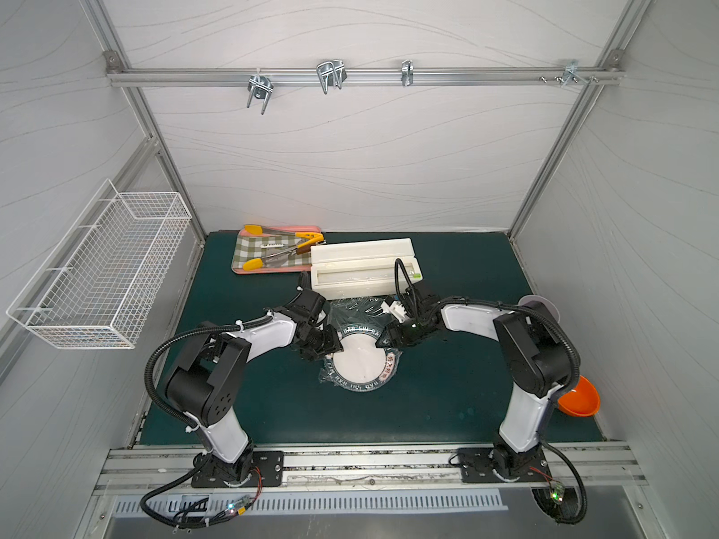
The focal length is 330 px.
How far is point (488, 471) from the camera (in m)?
0.738
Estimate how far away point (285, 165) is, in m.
1.070
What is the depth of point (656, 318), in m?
0.710
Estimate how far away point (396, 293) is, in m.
0.901
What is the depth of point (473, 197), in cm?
116.7
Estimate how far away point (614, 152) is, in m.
0.834
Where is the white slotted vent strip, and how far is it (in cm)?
(497, 499), 71.3 cm
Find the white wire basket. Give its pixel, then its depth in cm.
(94, 290), 68.0 cm
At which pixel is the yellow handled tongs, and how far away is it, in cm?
(304, 241), 116.4 cm
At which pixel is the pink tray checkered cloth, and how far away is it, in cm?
(274, 250), 117.2 cm
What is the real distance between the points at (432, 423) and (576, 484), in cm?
31.6
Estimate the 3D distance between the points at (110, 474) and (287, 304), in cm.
54.9
